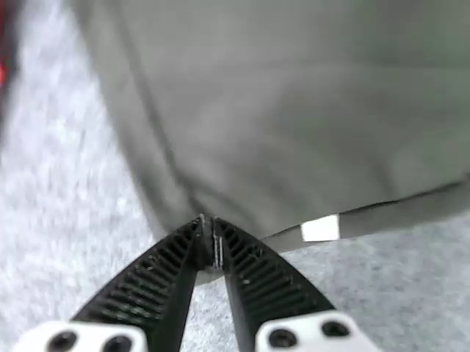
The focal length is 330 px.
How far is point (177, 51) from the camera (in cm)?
14.1
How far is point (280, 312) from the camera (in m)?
0.081
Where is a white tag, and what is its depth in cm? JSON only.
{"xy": [320, 228], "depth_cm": 14.8}
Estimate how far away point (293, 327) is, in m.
0.073
